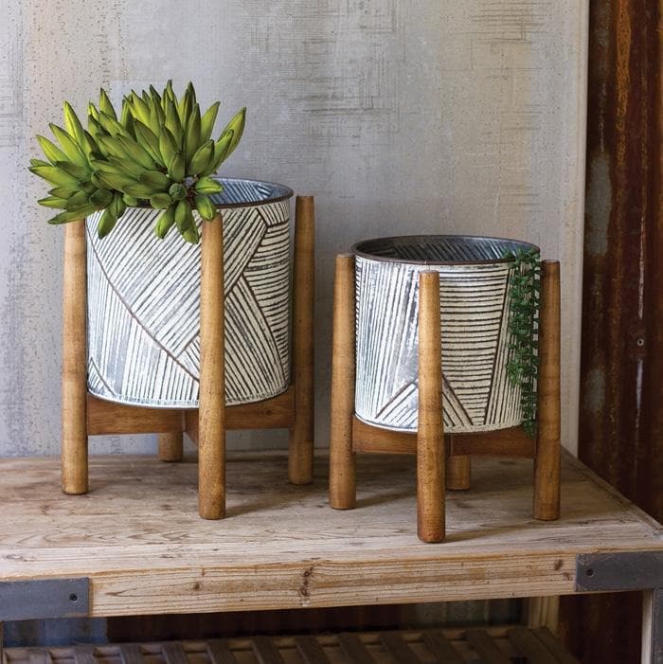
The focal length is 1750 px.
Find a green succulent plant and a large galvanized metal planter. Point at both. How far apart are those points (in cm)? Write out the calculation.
Green succulent plant: at (137, 160), depth ≈ 201.1 cm
Large galvanized metal planter: at (171, 304), depth ≈ 209.5 cm
Gap across the image ≈ 16.8 cm
Depth gap = 209.5 - 201.1 = 8.4 cm
Straight-line distance = √(gap across the image² + depth gap²) = √(16.8² + 8.4²) = 18.8 cm
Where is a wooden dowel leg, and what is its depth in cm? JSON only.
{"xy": [212, 377], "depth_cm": 207.7}
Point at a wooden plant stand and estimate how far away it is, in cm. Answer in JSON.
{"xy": [212, 386], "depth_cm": 208.0}
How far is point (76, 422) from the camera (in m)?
2.183
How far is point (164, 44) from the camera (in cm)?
232.3
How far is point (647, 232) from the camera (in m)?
2.494
